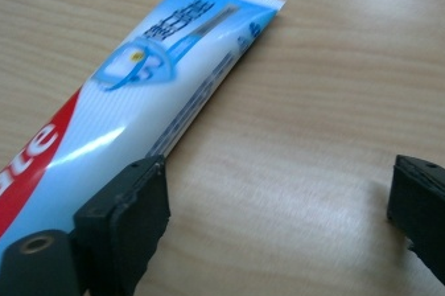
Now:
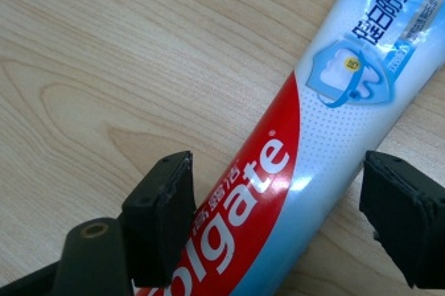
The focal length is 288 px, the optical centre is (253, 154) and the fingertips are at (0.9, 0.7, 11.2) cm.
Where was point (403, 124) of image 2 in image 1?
[221, 111]
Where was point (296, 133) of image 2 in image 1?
[70, 116]
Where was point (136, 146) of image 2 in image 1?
out of view
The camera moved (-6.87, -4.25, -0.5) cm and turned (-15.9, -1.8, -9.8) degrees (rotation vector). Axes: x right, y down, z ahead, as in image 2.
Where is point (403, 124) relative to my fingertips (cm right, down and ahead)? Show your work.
Match in image 1: (221, 111)
Lens distortion: small
Without the rotation = (221, 111) rotated by (15.9, 1.8, 9.8) degrees = (243, 19)
Parallax in x = 243 - 403 = -160 px
Pixels from centre = 243 - 253 = -10 px
Depth = (focal length * move right - pixels from centre * move ahead) / parallax = (288 * (-6.87) - (-10) * (-0.5)) / (-160) = (-1978.56 - 5) / (-160) = -1983.56 / (-160) = 12.4 cm
Right of the camera = (x - centre x) * depth / focal length = (403 - 253) * 12.4 / 288 = 6.5 cm
Down from the camera = (y - centre y) * depth / focal length = (124 - 154) * 12.4 / 288 = -1.3 cm
From the fingertips = (right, down, depth) - fingertips = (6.5, -1.3, 12.4) - (0.9, 0.7, 11.2) = (5.6, -2.0, 1.2) cm
Between the fingers? no
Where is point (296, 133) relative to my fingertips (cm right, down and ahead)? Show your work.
Match in image 1: (70, 116)
Lens distortion: small
Without the rotation = (70, 116) rotated by (15.9, 1.8, 9.8) degrees = (83, -2)
Parallax in x = 83 - 296 = -213 px
Pixels from centre = 83 - 253 = -170 px
Depth = (focal length * move right - pixels from centre * move ahead) / parallax = (288 * (-6.87) - (-170) * (-0.5)) / (-213) = (-1978.56 - 85) / (-213) = -2063.56 / (-213) = 9.7 cm
Right of the camera = (x - centre x) * depth / focal length = (296 - 253) * 9.7 / 288 = 1.4 cm
Down from the camera = (y - centre y) * depth / focal length = (133 - 154) * 9.7 / 288 = -0.7 cm
From the fingertips = (right, down, depth) - fingertips = (1.4, -0.7, 9.7) - (0.9, 0.7, 11.2) = (0.5, -1.4, -1.5) cm
Between the fingers? maybe
